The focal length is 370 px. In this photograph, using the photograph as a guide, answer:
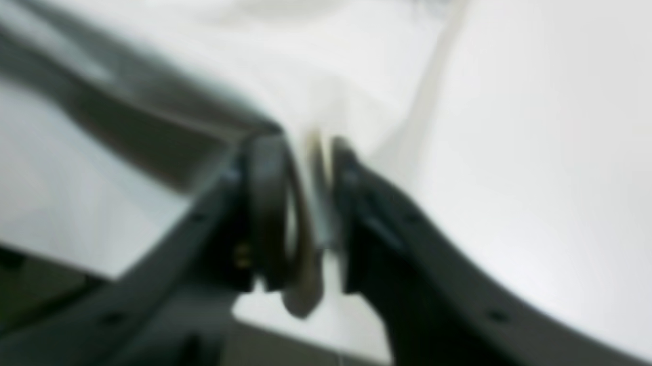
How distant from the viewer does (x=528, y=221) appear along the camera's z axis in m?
0.19

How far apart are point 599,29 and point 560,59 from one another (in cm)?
2.6

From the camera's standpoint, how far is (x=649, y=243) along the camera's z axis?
0.20 m

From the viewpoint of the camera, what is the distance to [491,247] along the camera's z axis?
189 mm

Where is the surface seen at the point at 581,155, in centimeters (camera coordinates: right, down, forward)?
(12.8, -1.3, 19.3)

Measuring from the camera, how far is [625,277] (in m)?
0.19

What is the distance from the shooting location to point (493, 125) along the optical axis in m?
0.19

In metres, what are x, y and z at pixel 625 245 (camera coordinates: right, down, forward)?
(0.152, 0.032, 0.194)

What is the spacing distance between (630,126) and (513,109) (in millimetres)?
62

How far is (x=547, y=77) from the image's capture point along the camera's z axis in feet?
0.63

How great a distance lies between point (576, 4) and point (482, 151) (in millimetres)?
89

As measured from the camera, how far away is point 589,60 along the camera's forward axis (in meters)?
0.19

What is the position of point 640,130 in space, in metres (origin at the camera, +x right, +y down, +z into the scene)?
(0.160, -0.026, 0.196)

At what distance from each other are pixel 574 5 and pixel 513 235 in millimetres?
120

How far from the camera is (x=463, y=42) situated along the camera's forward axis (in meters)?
0.19

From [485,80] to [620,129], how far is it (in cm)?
7.4

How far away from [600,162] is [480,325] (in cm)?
18.2

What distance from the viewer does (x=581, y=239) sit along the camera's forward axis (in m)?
0.19
